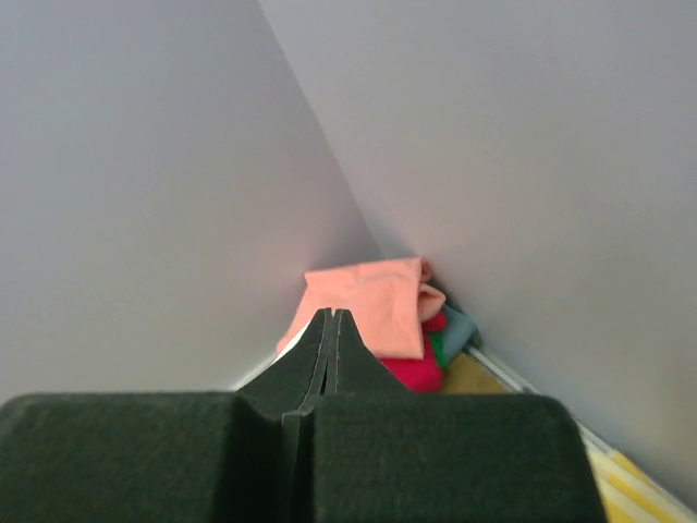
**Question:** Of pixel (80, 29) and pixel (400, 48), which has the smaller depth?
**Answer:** Pixel (400, 48)

